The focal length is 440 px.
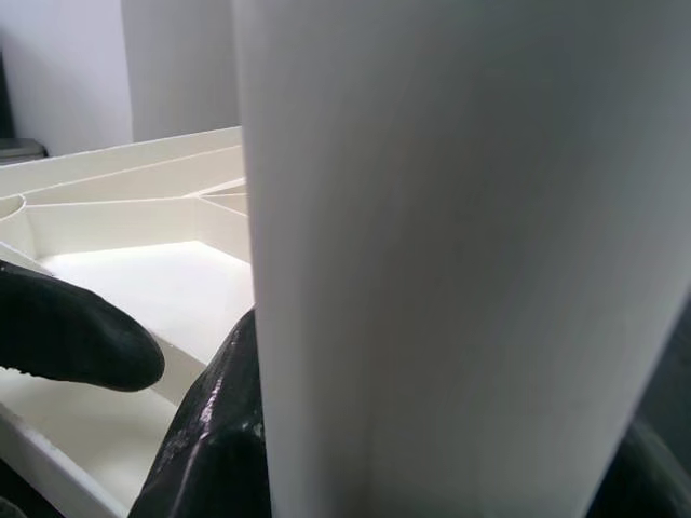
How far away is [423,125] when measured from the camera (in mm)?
44

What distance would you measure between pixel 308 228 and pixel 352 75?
0.058 ft

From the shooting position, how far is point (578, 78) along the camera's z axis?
41mm

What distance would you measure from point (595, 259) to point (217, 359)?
0.184 ft

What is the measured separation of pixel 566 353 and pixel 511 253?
16mm

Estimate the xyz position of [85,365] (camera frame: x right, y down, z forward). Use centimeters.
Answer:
(-6.9, 3.0, 11.5)

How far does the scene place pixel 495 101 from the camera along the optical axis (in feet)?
0.137

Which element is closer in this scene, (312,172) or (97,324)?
(312,172)

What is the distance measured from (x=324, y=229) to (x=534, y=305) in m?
0.026

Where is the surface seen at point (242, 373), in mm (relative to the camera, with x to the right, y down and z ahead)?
(-16, 18, 65)

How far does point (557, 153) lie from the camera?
0.043m

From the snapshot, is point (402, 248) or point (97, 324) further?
point (97, 324)

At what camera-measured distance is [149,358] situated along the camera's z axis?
126 mm

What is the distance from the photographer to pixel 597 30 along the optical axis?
39 millimetres

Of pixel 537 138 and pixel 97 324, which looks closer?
pixel 537 138

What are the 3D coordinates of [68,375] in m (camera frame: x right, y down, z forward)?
(-0.074, 0.032, 0.115)

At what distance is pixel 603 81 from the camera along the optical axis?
0.041 metres

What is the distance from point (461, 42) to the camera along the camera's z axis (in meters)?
0.040

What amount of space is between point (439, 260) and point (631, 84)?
0.025 m

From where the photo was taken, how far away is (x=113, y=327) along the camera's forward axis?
0.390 ft
